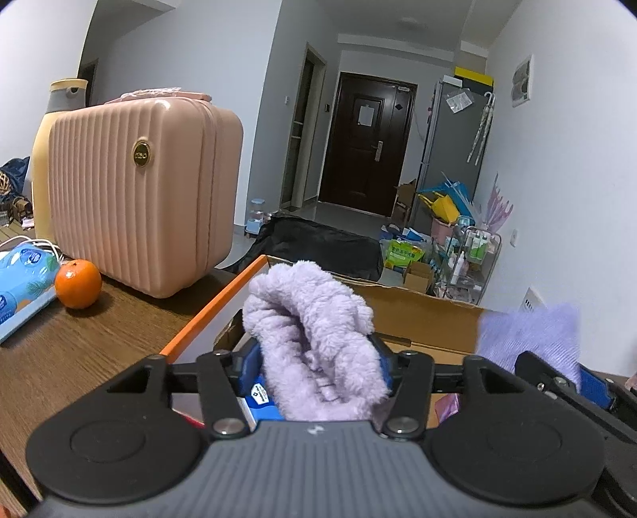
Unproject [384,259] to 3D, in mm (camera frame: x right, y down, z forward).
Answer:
(601, -61, 2597)

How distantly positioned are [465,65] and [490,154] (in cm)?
143.8

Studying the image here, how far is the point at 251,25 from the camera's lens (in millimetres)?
1985

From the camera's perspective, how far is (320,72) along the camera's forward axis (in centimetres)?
333.9

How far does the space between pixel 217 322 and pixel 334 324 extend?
14.2 centimetres

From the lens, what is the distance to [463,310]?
31.2 centimetres

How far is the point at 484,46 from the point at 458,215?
2224 millimetres

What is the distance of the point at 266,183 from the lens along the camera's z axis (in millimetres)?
2918

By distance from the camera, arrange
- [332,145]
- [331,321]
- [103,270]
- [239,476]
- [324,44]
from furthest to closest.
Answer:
1. [332,145]
2. [324,44]
3. [103,270]
4. [331,321]
5. [239,476]

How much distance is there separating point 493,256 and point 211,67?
9.253 ft

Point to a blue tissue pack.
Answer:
[24, 271]

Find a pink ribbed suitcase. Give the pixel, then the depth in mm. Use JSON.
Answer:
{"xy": [139, 191], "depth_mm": 264}

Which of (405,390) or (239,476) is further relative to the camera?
(405,390)

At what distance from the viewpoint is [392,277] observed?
94.38 inches

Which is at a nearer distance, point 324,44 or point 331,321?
point 331,321

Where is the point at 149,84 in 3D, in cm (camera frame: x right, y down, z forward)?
(-185.2, -200.4, 244.2)

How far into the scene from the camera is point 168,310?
1.041ft

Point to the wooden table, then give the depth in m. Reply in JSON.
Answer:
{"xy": [80, 351], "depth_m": 0.220}

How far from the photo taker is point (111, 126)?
0.245 meters

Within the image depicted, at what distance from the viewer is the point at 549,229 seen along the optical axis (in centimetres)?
100.6
